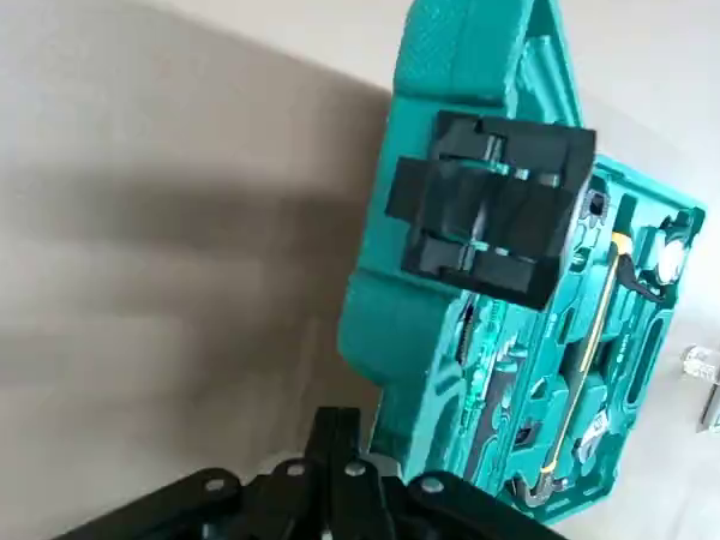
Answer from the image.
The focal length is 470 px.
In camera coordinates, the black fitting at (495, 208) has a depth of 12 centimetres.
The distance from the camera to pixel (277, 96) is 23 centimetres.
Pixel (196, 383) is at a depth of 24 centimetres.
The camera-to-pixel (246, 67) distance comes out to 22 centimetres.
